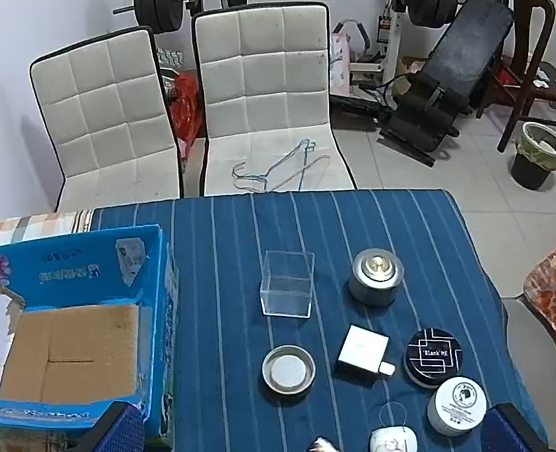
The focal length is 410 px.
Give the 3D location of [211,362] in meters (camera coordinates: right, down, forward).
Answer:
(-0.087, 0.174, 0.501)

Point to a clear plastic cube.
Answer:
(288, 284)

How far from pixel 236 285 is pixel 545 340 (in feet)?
2.435

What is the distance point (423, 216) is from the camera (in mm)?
652

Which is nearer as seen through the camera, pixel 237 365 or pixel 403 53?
pixel 237 365

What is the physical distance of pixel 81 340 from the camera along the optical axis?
52.5 centimetres

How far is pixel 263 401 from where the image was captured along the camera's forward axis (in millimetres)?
465

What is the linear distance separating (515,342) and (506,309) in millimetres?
87

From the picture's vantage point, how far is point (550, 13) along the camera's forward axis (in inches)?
51.27

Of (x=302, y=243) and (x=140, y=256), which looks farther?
(x=302, y=243)

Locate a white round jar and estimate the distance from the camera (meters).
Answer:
(458,403), 0.412 meters

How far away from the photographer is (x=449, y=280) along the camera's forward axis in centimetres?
56.7

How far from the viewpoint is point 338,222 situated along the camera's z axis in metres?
0.646

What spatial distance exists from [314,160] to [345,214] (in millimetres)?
579

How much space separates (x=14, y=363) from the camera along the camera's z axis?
0.500m

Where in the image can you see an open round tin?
(288, 369)

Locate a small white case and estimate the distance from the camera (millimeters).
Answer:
[393,446], 400 millimeters

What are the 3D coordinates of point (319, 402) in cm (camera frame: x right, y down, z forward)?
(4.9, 21.3, 46.0)

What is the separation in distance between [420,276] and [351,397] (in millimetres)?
215

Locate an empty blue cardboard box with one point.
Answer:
(160, 295)

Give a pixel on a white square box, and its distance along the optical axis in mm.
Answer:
[361, 355], 473 mm

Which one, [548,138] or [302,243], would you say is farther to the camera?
[548,138]

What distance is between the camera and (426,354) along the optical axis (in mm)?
469
